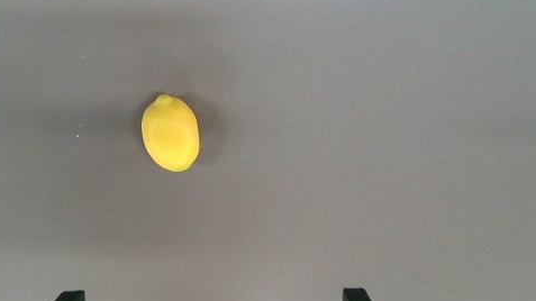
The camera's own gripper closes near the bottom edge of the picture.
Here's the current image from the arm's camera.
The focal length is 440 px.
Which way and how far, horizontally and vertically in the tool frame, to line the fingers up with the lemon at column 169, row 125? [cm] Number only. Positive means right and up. (-6.6, 3.9)
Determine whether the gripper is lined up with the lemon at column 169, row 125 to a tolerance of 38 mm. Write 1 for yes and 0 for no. 0
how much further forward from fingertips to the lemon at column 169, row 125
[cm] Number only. 31.2
